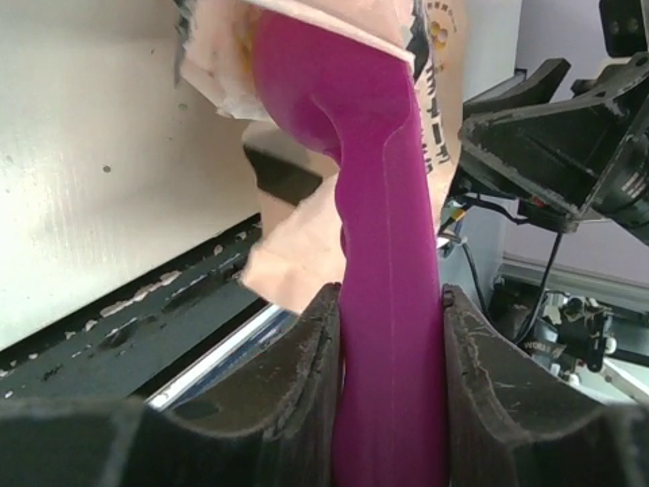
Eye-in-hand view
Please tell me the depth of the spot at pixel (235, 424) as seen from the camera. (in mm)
It's 68 mm away.
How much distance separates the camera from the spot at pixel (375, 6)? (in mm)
It's 150 mm away.
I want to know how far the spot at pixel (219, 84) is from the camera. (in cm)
Maybe 17.3 cm.
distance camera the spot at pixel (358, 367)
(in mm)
117 mm, roughly.
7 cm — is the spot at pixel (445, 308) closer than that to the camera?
no
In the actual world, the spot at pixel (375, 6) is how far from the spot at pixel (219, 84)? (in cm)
5.2 cm or so.
